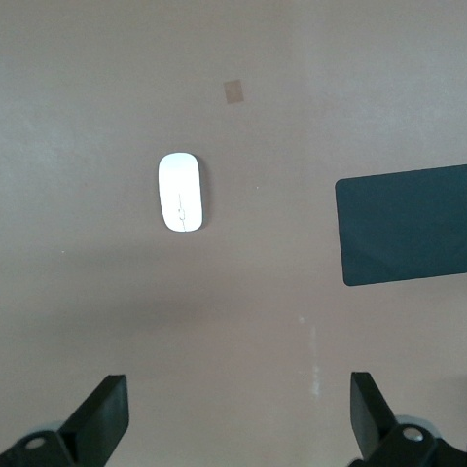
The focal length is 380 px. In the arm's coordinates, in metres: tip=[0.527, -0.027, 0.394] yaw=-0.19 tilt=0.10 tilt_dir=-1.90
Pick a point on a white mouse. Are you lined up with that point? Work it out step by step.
White mouse: pixel (178, 167)
Spot straight below the gripper: (261, 229)
Offset right in the image ≈ -0.116 m
Offset up in the image ≈ 0.093 m
Image right, in the arm's axes = (cos(yaw), sin(yaw)) = (cos(-0.19), sin(-0.19)) = (0.982, -0.189)
Image up, in the arm's axes = (-sin(yaw), cos(yaw)) = (0.189, 0.982)
Move = offset right * image right + offset up * image up = -0.116 * (0.982, -0.189) + 0.093 * (0.189, 0.982) = (-0.096, 0.113) m
Goal = tip + move = (0.527, -0.027) + (-0.096, 0.113) = (0.431, 0.086) m
Distance to move = sqrt((-0.096)^2 + 0.113^2) = 0.148 m
Lined up (within 0.02 m)? 0.148 >= 0.02, so no
